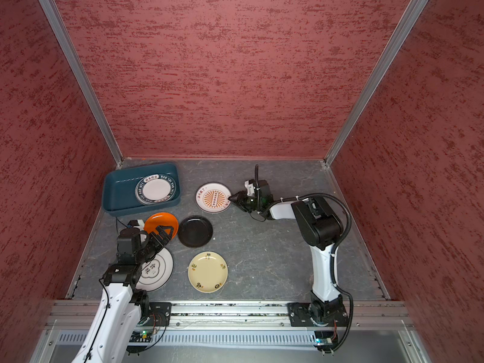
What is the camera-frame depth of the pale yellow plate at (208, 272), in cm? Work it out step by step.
Actual span ≈ 15.8 cm
Edges: (187, 272), (228, 272)
Span in pixels = 228 − 187 = 41 px
Focal length ≈ 220 px
Distance = focal length × actual span ÷ span in pixels = 220 × 15.8 ÷ 41 = 84.8 cm
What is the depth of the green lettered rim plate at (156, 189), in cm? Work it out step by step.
Actual span ≈ 19.7 cm
Edges: (135, 189), (176, 189)
Span in pixels = 176 − 135 = 41 px
Distance = focal length × actual span ÷ span in pixels = 220 × 19.7 ÷ 41 = 105.7 cm
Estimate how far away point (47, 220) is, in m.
0.74
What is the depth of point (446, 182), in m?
0.64
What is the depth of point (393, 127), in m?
0.84
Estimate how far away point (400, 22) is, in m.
0.78
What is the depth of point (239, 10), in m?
0.74
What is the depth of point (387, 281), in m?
0.86
